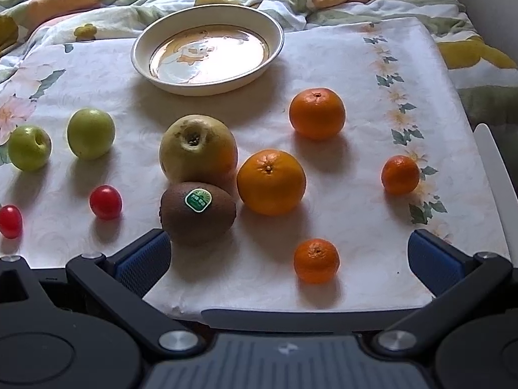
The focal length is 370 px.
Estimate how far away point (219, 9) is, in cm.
51.0
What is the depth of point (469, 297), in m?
0.07
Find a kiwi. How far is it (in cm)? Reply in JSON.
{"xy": [196, 212], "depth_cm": 27.4}
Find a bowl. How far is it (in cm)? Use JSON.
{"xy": [205, 50], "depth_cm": 47.6}
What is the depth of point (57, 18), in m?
0.86
